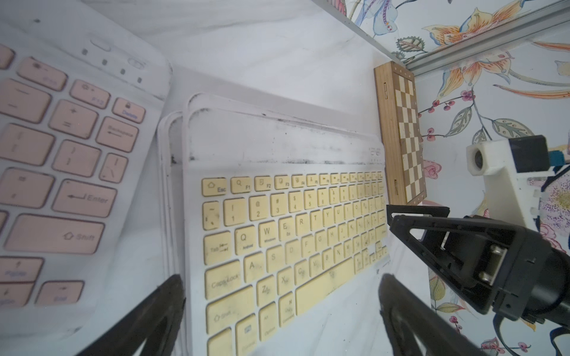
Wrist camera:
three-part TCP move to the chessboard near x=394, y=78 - Right by 18.9 cm, up by 7.1 cm, forward by 30.4 cm.
